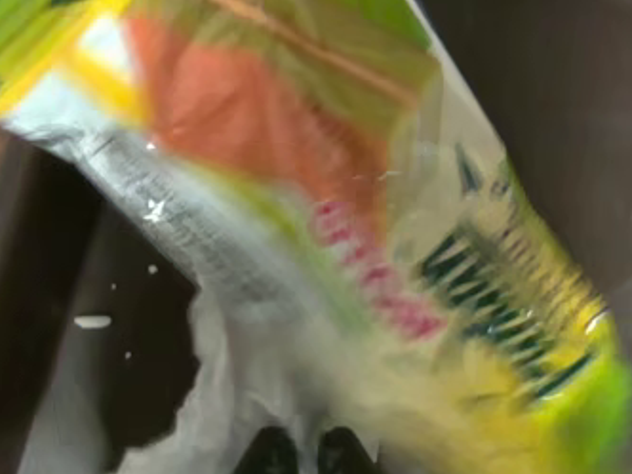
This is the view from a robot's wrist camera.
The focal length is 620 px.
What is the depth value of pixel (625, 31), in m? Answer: 0.130 m
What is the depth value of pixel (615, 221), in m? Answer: 0.132 m
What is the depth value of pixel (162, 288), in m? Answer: 0.113 m
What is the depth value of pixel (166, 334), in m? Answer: 0.114 m
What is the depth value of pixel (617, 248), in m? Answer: 0.132 m
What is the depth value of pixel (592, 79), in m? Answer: 0.129 m
